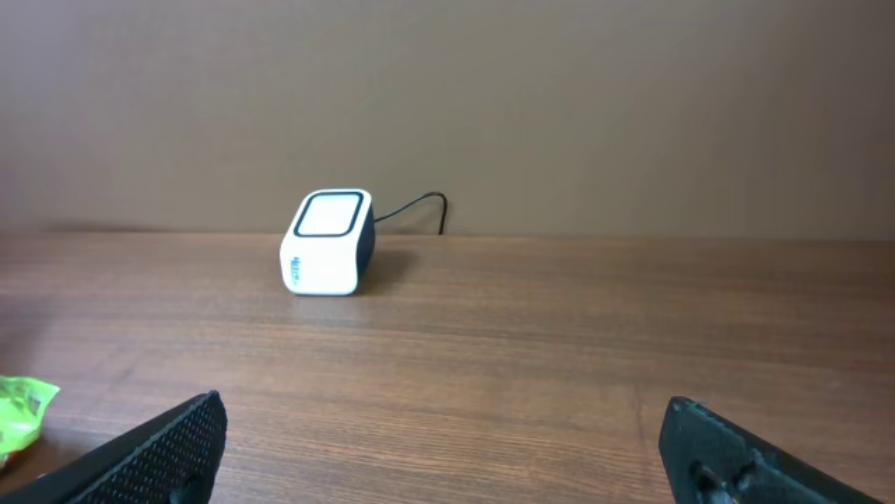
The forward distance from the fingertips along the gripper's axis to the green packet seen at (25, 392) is 0.173 meters.
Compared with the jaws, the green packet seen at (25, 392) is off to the left.
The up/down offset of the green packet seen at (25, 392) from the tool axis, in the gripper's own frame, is 0.152 meters down.
